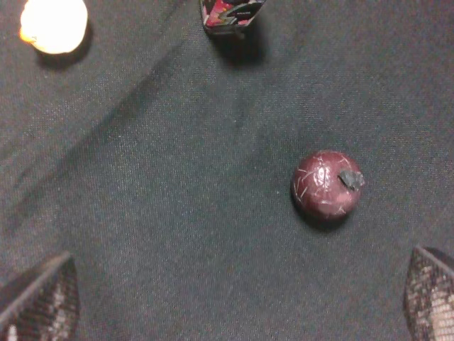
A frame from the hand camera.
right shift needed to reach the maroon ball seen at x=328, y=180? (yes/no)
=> Yes.
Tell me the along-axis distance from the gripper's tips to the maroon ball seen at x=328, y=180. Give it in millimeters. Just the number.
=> 225
